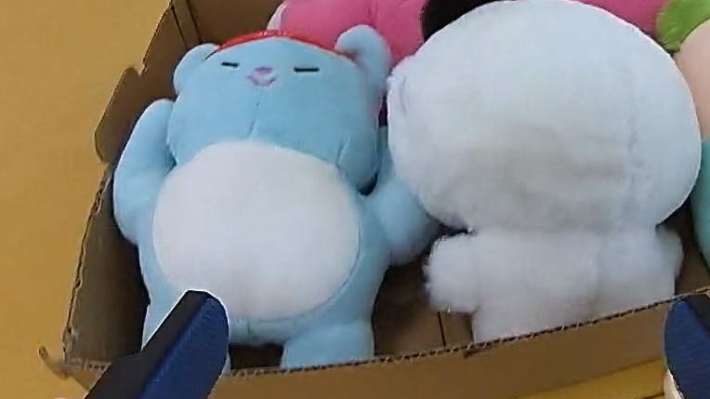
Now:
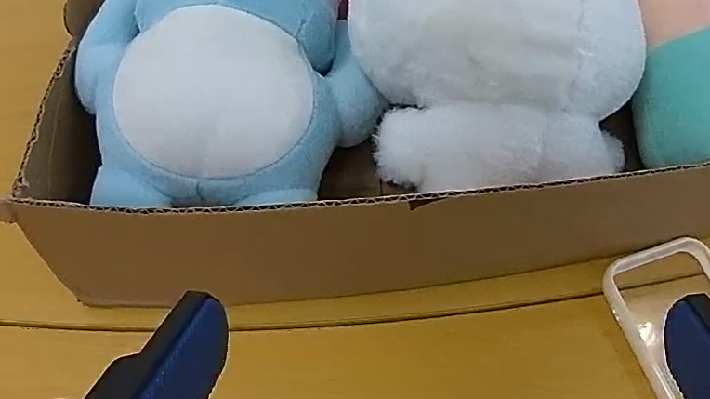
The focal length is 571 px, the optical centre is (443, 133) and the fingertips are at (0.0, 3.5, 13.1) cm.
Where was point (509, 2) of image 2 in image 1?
[554, 130]
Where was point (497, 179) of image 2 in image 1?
[554, 306]
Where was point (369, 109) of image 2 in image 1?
[418, 227]
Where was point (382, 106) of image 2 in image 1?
[431, 228]
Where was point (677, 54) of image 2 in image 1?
out of view
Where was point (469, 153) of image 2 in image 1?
[524, 283]
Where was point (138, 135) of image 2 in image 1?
[183, 279]
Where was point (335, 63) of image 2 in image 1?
[378, 180]
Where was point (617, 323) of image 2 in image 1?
out of view
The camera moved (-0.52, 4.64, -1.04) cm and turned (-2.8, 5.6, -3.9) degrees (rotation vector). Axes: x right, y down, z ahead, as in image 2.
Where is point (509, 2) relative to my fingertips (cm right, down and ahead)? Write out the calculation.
In image 1: (554, 130)
Lens distortion: small
Without the rotation = (554, 130) rotated by (2.8, -5.6, 3.9) degrees = (498, 108)
Disparity in y = 108 - 2 = 106 px
Pixels from centre = 108 - 133 = -25 px
Depth = (focal length · move down - pixels from centre · move ahead) / disparity = (571 · 4.64 - (-25) · (-1.04)) / 106 = (2649.44 - 26) / 106 = 2623.44 / 106 = 24.7 cm
Right of the camera = (x - centre x) · depth / focal length = (509 - 443) · 24.7 / 571 = 2.9 cm
Down from the camera = (y - centre y) · depth / focal length = (2 - 133) · 24.7 / 571 = -5.7 cm
Offset = (right, down, depth) - fingertips = (2.9, -5.7, 24.7) - (0.0, 3.5, 13.1) = (2.9, -9.2, 11.6) cm
Between the fingers? no
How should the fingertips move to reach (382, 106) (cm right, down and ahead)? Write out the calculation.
In image 1: (431, 228)
Lens distortion: small
Without the rotation = (431, 228) rotated by (2.8, -5.6, 3.9) degrees = (370, 197)
Disparity in y = 197 - 106 = 91 px
Pixels from centre = 197 - 133 = 64 px
Depth = (focal length · move down - pixels from centre · move ahead) / disparity = (571 · 4.64 - 64 · (-1.04)) / 91 = (2649.44 - (-66.56)) / 91 = 2716 / 91 = 29.8 cm
Right of the camera = (x - centre x) · depth / focal length = (382 - 443) · 29.8 / 571 = -3.2 cm
Down from the camera = (y - centre y) · depth / focal length = (106 - 133) · 29.8 / 571 = -1.4 cm
Offset = (right, down, depth) - fingertips = (-3.2, -1.4, 29.8) - (0.0, 3.5, 13.1) = (-3.2, -4.9, 16.7) cm
Between the fingers? no
